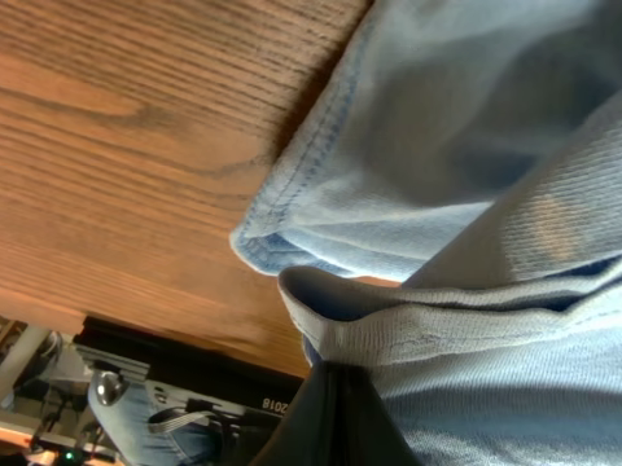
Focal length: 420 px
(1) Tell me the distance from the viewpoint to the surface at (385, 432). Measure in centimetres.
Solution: Approximately 6.1 centimetres.
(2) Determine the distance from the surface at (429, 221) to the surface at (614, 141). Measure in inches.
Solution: Around 2.0 inches.
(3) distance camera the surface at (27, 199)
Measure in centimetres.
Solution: Looks like 19.0 centimetres.
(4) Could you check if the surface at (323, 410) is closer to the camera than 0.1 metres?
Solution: Yep.
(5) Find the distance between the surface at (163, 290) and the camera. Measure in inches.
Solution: Approximately 9.1 inches.
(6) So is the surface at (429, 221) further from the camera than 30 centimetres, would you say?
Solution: Nope.
